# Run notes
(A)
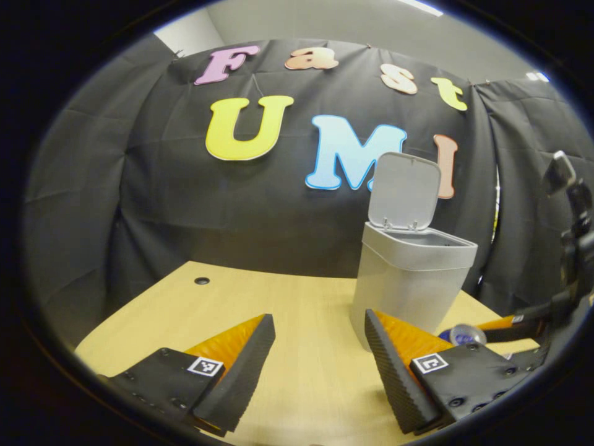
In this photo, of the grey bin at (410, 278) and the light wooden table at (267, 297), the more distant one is the light wooden table.
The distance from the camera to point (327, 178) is 71 centimetres.
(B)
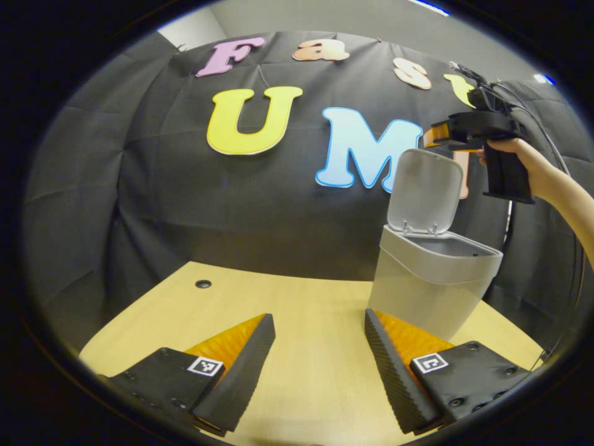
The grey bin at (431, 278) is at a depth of 23 centimetres.
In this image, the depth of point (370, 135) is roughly 60 centimetres.
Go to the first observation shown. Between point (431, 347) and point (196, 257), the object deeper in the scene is point (196, 257).
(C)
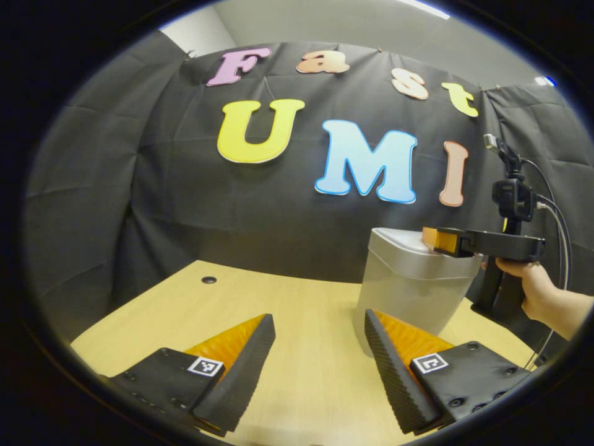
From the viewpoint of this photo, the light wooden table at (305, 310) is 56 centimetres away.
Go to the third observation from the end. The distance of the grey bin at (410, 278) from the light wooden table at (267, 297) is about 46 centimetres.
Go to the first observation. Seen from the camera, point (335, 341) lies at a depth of 40 centimetres.
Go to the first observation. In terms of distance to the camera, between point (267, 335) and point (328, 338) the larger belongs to point (328, 338).
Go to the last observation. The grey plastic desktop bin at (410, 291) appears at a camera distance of 29 centimetres.
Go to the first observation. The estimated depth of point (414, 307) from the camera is 30 centimetres.
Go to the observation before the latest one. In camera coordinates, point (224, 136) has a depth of 63 centimetres.
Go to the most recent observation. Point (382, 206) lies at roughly 73 centimetres from the camera.
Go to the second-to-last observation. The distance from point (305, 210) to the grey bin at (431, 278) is 51 centimetres.
